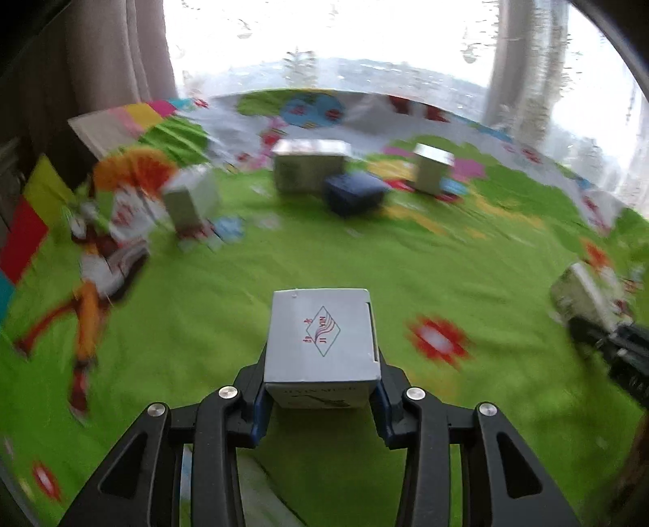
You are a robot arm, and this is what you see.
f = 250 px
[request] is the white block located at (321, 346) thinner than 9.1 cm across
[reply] yes
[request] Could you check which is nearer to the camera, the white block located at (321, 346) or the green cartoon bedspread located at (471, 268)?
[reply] the white block
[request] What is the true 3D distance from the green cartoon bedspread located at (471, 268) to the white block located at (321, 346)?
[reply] 14.9 cm
